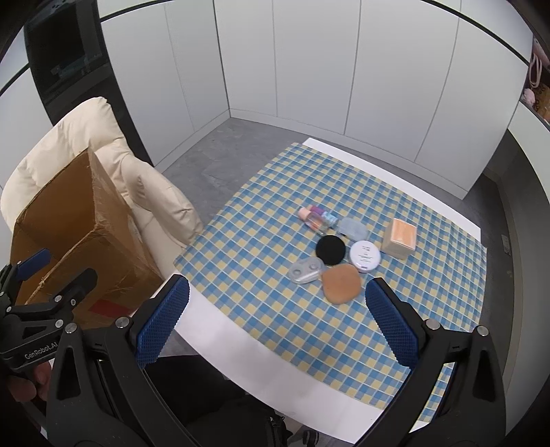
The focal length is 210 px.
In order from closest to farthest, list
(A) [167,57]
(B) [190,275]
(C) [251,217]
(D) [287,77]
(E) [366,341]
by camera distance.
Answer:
(E) [366,341] < (B) [190,275] < (C) [251,217] < (A) [167,57] < (D) [287,77]

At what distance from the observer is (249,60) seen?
3.529ft

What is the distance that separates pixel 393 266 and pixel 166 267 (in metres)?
0.458

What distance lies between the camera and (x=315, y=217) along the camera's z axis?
0.396 m

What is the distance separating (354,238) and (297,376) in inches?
10.31

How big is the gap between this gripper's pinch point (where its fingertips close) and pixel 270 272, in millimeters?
234

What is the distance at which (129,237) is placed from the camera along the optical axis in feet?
1.011

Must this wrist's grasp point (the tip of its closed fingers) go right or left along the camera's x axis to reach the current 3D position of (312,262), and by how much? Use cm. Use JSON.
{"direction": "right", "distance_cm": 6.4}

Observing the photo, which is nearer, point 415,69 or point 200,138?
point 415,69

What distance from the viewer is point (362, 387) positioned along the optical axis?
236 mm

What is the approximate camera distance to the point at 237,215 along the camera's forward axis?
422mm

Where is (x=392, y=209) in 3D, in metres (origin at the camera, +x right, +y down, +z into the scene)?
(0.264, -0.031, 0.420)

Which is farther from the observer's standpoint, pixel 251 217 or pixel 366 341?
pixel 251 217

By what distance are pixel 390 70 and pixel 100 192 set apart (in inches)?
48.57

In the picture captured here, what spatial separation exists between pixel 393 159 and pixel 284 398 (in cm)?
136.0

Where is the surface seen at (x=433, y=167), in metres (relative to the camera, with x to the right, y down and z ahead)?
(1.001, -0.352, 1.013)

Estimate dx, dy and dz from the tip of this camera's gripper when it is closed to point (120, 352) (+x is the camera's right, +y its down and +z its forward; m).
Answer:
(-0.053, 0.007, -0.083)

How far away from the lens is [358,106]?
1018 millimetres

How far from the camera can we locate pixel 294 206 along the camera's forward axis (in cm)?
43.2

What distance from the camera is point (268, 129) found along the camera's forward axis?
1441 mm

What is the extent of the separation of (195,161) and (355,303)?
1.294 m

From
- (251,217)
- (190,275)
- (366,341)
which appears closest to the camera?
(366,341)

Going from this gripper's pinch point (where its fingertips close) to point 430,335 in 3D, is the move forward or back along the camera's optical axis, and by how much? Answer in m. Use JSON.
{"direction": "back", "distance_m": 0.073}

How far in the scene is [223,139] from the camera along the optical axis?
1.412m

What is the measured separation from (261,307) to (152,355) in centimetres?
27.6

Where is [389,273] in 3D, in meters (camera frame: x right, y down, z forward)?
(0.214, 0.092, 0.341)

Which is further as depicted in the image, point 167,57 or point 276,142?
point 276,142
